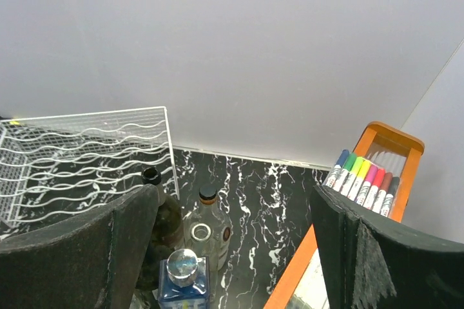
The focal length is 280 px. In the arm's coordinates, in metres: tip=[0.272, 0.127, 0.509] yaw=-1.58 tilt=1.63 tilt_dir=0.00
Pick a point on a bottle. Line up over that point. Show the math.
Bottle: at (183, 291)
Spot straight below the gripper: below the image
Gap right in the image ≈ -0.048 m
Gap up in the image ≈ 0.020 m
Image right, in the arm's axes = (cos(yaw), sin(yaw)) = (cos(-1.58), sin(-1.58)) = (-0.009, -1.000)
Image up, in the arm's axes = (-sin(yaw), cos(yaw)) = (1.000, -0.009)
Move = gap right × image right + gap up × image up = -0.048 × (-0.009, -1.000) + 0.020 × (1.000, -0.009) = (0.020, 0.048) m
Goal = tip + move = (0.272, 0.127) + (0.020, 0.048) = (0.292, 0.175) m
Distance to move = √(0.020² + 0.048²) = 0.052 m
Already lined up (within 0.02 m)? 0.052 ≥ 0.02, so no
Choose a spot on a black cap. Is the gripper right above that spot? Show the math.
Black cap: at (151, 176)
Spot straight below the gripper: below the image
Gap right in the image ≈ -0.118 m
Gap up in the image ≈ 0.178 m
Image right, in the arm's axes = (cos(yaw), sin(yaw)) = (cos(-1.58), sin(-1.58)) = (-0.009, -1.000)
Image up, in the arm's axes = (-sin(yaw), cos(yaw)) = (1.000, -0.009)
Move = gap right × image right + gap up × image up = -0.118 × (-0.009, -1.000) + 0.178 × (1.000, -0.009) = (0.179, 0.116) m
Goal = tip + move = (0.272, 0.127) + (0.179, 0.116) = (0.451, 0.243) m
Distance to move = √(0.179² + 0.116²) = 0.213 m
Lined up (within 0.02 m)? 0.213 ≥ 0.02, so no
